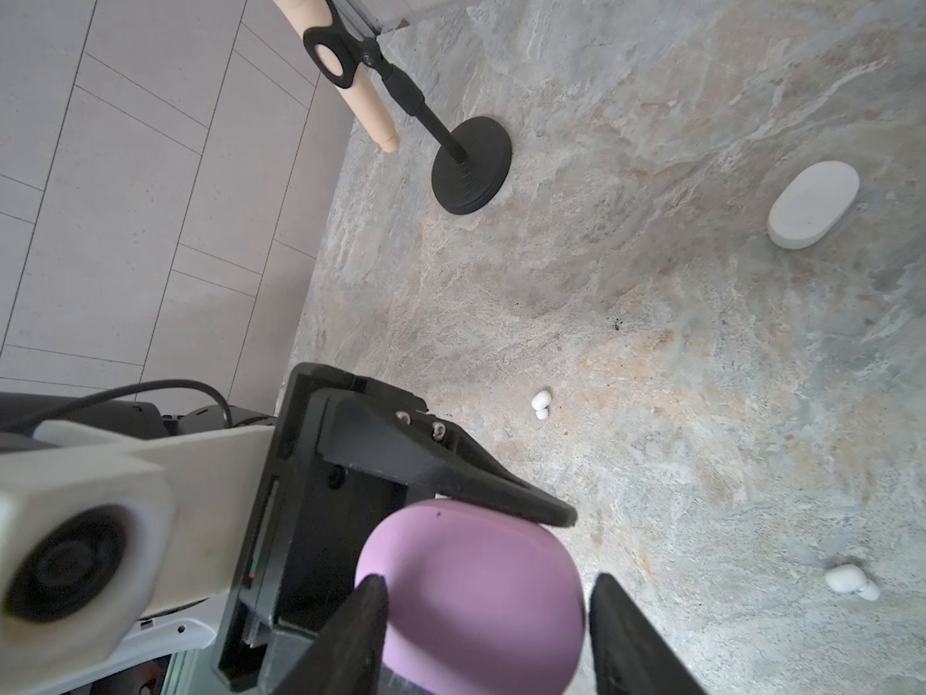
Query: By how much should the gripper move forward to bring its tips level with the white case at (814, 204) in inches? Tell me briefly.
Result: About 10.1 inches.
Query: Sideways adjustment for the white case at (814, 204) in inches? Tell me briefly.
Result: Looks like 9.8 inches to the right.
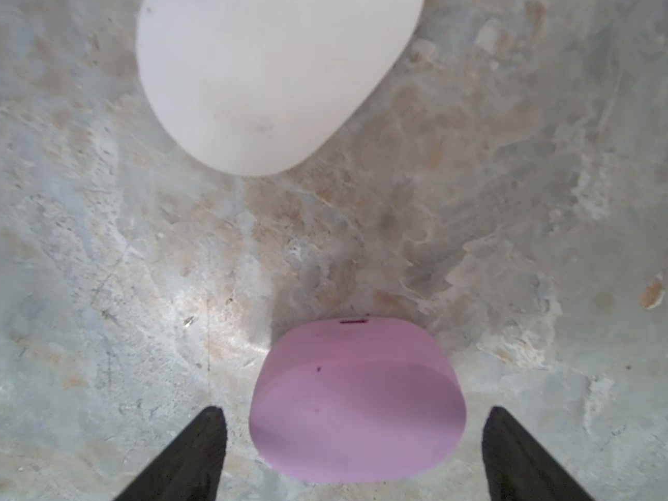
Query: By how much should the gripper move forward to bring its tips level with the white case at (281, 34) in inches? Tell me briefly.
Result: About 0.4 inches.
Query: Sideways adjustment for the white case at (281, 34) in inches? Tell me briefly.
Result: Looks like 0.5 inches to the left.
